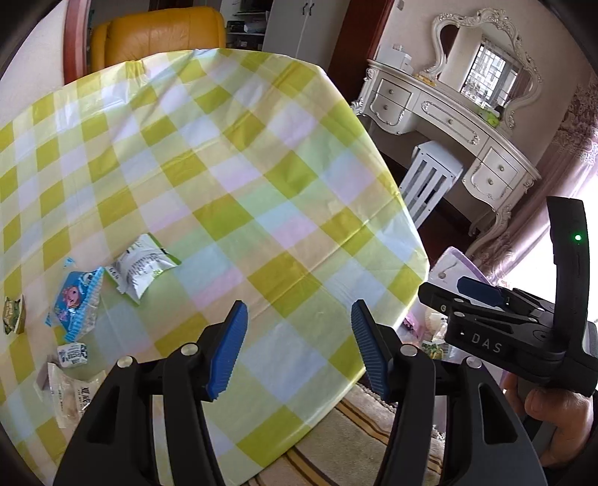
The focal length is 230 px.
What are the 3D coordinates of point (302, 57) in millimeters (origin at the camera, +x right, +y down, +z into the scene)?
(21, -1575, 1413)

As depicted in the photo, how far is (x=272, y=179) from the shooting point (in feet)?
1.018

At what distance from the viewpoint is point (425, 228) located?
53.36 inches

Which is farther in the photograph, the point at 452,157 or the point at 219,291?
the point at 452,157

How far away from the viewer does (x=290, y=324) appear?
0.677ft

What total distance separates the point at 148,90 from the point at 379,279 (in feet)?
1.746

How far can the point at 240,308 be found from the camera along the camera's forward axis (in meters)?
0.111

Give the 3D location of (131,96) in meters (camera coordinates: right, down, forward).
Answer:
(-0.342, -0.310, 0.293)

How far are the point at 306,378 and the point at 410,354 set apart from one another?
0.136m

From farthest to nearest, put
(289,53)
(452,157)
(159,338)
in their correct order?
(289,53) > (452,157) > (159,338)

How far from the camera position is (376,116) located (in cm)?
116.9

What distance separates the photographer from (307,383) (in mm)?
176

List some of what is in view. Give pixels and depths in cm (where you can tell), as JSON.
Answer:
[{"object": "checked tablecloth", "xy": [232, 180], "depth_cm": 29.6}, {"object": "blue cartoon packet", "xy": [77, 301]}, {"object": "fringed rug", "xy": [336, 449]}]

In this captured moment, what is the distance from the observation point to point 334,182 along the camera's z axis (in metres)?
0.306

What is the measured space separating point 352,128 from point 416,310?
1.145 feet

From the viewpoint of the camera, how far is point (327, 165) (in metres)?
0.302

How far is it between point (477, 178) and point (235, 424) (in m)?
1.388
